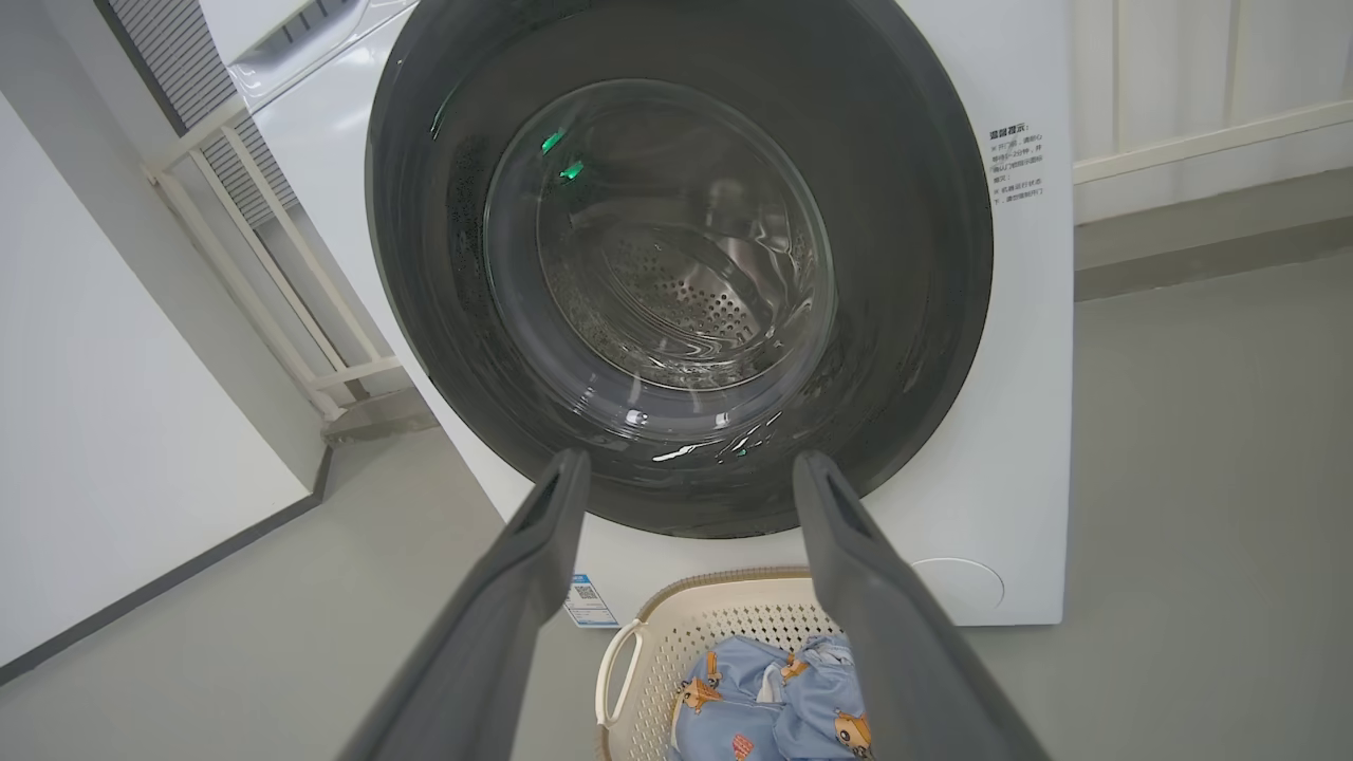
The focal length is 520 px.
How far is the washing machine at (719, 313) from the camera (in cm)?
43.4
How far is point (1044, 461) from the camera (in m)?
0.410
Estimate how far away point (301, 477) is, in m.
1.456
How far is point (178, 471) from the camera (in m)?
1.318
